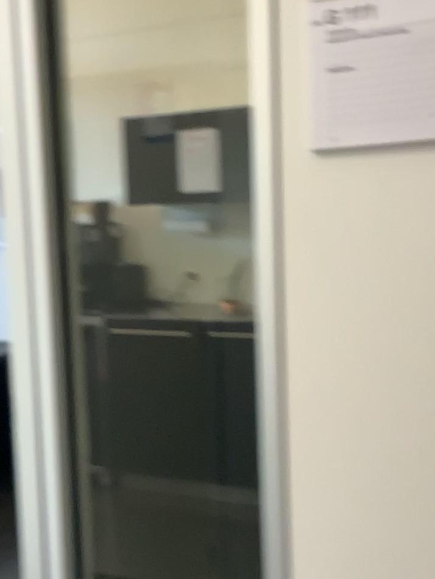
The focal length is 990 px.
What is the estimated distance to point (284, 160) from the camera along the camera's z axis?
4.78 feet

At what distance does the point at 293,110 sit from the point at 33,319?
0.60 metres

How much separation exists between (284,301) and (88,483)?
0.55 meters

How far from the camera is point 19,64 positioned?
1689 mm

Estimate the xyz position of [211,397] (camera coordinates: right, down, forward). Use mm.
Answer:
(-30, 506, 4622)

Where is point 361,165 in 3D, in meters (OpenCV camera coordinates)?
(0.20, -0.18, 1.41)

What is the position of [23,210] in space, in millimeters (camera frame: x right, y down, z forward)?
(-336, -138, 1703)

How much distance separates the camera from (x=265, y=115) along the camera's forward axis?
1.45 meters

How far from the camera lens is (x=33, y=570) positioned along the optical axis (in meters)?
1.76

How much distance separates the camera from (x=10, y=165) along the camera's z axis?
1717mm

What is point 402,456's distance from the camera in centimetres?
142

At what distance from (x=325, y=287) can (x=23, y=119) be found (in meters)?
0.63

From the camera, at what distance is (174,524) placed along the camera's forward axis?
4.28m

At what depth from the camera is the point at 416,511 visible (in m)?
1.42

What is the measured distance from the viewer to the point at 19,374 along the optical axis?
1.75 metres
